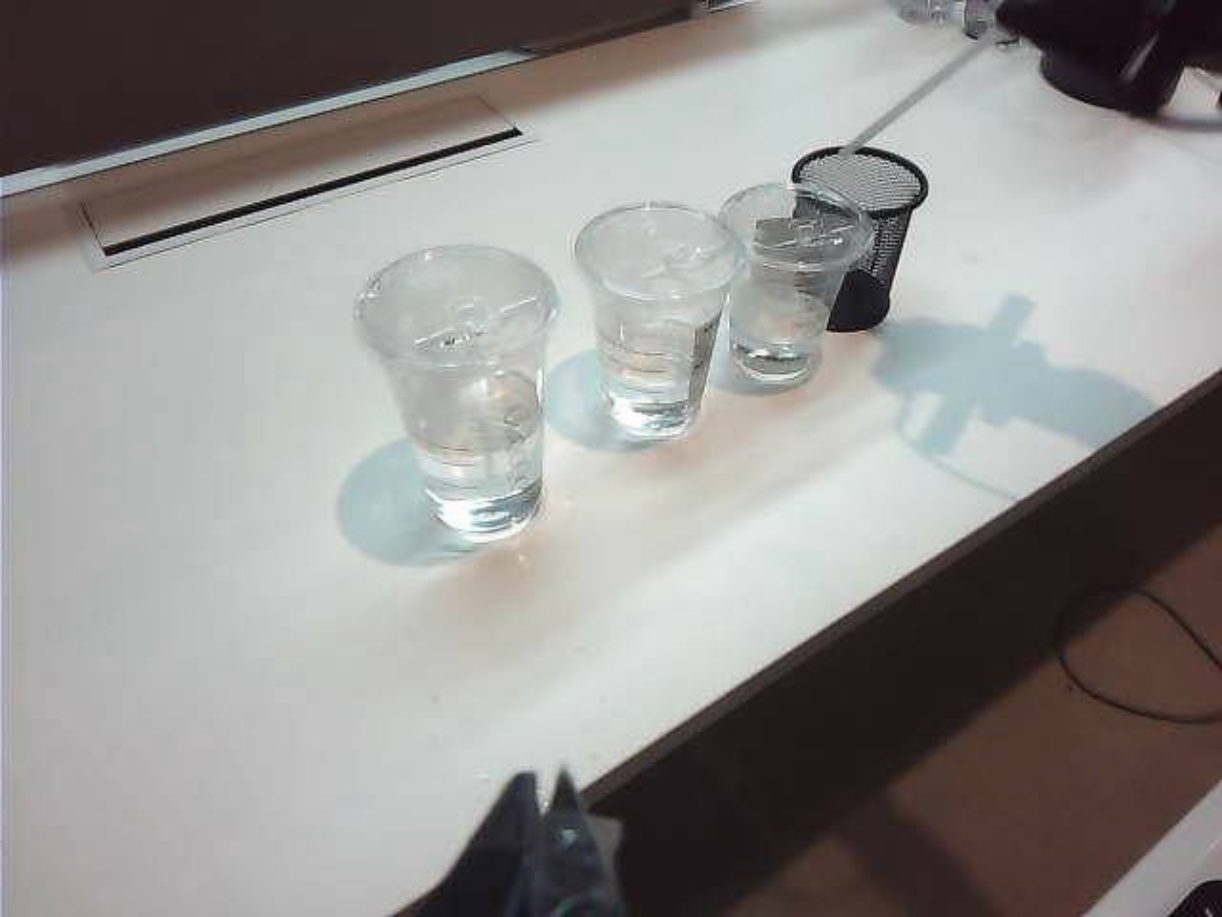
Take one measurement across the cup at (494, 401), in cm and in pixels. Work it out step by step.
Real size ≈ 15.6 cm
Endpoints: (430, 248), (538, 505)
Size in the image = sqrt((538 - 430)^2 + (505 - 248)^2) = 279 px
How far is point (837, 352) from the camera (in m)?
0.622
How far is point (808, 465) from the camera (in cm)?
54.7
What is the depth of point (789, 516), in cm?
51.7
